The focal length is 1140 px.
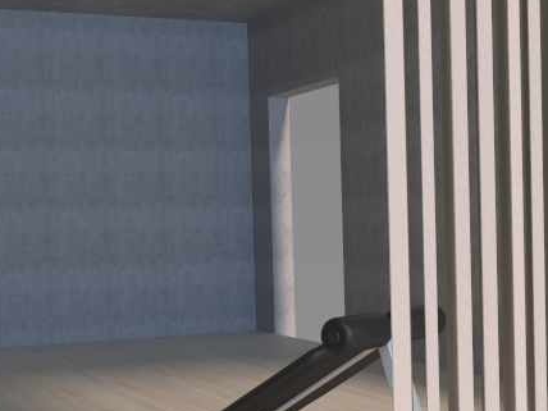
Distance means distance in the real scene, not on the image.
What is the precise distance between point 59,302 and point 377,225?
10.1ft

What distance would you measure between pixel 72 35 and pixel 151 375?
362 cm

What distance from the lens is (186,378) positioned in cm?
715

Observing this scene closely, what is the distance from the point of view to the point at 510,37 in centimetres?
102

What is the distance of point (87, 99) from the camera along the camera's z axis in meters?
9.81

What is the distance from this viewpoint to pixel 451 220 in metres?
1.02

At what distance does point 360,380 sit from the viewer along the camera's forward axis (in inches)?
266

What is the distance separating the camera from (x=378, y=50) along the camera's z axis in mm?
7996

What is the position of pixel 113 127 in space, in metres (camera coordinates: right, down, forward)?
(-1.36, -0.66, 9.89)

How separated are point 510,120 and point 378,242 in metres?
7.04

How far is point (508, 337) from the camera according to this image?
105 cm

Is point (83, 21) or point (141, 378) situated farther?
point (83, 21)

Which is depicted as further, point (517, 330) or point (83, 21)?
point (83, 21)

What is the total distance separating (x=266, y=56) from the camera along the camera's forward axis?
32.6ft

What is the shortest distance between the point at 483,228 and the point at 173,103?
9.19 meters

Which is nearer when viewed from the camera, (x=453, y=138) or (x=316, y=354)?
(x=453, y=138)

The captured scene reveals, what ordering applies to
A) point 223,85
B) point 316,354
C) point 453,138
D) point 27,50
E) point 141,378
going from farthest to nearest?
point 223,85, point 27,50, point 141,378, point 316,354, point 453,138

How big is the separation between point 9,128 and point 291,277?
8.73 feet

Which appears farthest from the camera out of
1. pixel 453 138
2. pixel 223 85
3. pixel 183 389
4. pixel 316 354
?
pixel 223 85

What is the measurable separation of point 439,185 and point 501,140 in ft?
20.4

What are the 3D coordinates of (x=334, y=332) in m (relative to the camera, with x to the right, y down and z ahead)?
(0.13, 0.27, 2.44)

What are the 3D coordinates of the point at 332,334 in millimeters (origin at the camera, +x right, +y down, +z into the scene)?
(126, 280, 2444)

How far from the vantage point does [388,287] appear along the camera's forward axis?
25.9 ft
